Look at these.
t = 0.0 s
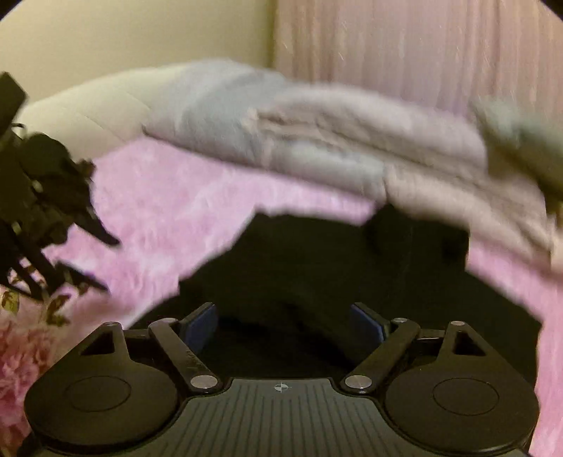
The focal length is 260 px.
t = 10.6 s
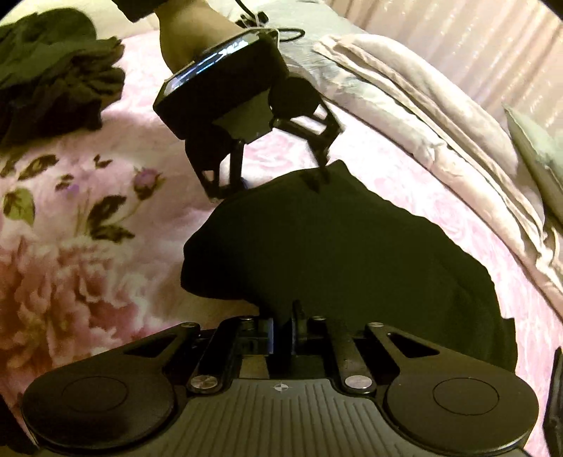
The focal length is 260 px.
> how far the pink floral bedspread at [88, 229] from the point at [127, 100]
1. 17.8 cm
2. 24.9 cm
2. 24.9 cm
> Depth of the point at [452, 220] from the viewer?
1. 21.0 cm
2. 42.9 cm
2. 42.9 cm
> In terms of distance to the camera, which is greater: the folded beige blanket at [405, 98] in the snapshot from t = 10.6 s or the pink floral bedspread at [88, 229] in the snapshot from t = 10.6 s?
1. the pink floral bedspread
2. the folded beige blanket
2. the folded beige blanket
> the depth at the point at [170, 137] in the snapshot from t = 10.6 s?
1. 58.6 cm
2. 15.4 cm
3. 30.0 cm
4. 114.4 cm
3. 30.0 cm
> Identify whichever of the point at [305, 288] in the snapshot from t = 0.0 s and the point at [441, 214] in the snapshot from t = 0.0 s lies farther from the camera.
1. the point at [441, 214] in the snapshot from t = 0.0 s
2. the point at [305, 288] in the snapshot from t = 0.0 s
1. the point at [441, 214] in the snapshot from t = 0.0 s
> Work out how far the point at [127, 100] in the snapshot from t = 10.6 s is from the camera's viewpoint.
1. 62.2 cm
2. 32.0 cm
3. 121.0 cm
2. 32.0 cm
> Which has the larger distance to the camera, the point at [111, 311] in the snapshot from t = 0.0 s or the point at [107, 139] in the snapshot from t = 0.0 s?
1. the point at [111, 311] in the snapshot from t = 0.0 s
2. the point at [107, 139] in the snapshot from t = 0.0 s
2. the point at [107, 139] in the snapshot from t = 0.0 s
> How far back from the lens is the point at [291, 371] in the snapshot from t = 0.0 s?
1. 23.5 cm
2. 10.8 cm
1. 23.5 cm
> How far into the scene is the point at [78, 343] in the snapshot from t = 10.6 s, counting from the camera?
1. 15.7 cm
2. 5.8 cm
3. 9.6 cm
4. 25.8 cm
1. 15.7 cm
